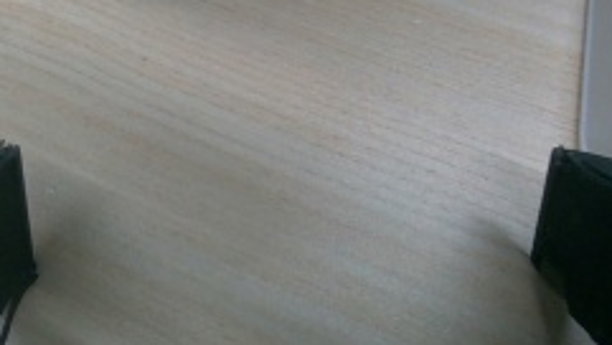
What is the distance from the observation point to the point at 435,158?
0.11 meters

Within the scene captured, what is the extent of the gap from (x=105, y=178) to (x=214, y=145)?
22 mm

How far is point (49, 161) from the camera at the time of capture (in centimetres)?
10.4

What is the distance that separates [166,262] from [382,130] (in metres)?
0.05

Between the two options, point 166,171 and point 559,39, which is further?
point 559,39

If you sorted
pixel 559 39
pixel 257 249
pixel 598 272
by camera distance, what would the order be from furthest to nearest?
pixel 559 39
pixel 257 249
pixel 598 272

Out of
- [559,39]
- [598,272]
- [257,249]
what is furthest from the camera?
[559,39]

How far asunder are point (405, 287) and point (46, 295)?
0.209 ft

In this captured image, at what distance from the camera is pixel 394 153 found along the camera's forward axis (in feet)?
0.37

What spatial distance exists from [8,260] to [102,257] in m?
0.03

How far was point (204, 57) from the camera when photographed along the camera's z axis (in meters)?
0.12

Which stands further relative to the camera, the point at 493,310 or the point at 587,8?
the point at 587,8

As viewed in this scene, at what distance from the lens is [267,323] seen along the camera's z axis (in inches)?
3.85

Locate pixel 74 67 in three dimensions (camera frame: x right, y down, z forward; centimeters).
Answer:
(-5.0, -2.3, 11.2)

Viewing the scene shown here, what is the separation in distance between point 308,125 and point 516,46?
51 mm

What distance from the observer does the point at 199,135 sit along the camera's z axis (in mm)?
110

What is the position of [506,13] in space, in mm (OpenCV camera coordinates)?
(45, -37, 131)

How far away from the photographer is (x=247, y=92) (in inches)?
4.52

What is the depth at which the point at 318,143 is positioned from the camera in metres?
0.11

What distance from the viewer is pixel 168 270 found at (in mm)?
99

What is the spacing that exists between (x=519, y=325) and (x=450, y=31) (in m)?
0.06

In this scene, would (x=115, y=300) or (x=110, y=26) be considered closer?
(x=115, y=300)

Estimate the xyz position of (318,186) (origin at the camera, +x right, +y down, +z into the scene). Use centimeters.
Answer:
(0.2, 0.3, 10.9)
